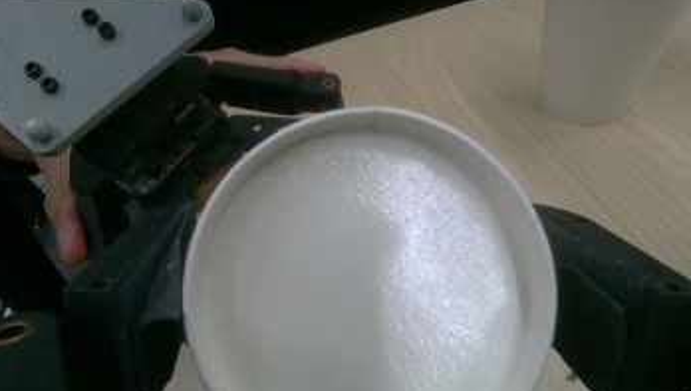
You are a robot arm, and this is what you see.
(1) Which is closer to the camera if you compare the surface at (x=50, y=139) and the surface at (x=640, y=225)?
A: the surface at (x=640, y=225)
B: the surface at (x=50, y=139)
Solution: B
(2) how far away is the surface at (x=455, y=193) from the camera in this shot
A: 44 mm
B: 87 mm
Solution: B
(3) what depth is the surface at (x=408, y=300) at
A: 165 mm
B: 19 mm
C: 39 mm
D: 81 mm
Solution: D
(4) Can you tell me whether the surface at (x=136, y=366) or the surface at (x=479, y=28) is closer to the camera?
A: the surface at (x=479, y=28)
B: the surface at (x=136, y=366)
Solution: B
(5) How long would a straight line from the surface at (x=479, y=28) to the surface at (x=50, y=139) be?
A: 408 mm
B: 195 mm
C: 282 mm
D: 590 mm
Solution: A
